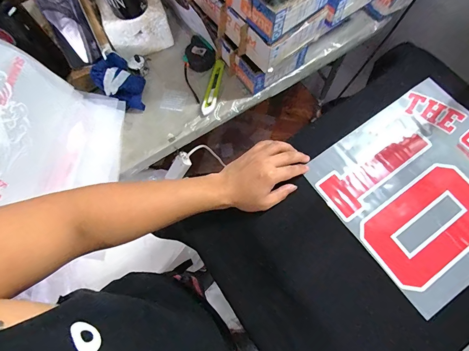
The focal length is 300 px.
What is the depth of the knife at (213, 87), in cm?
73.2
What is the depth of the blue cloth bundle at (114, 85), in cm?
70.6
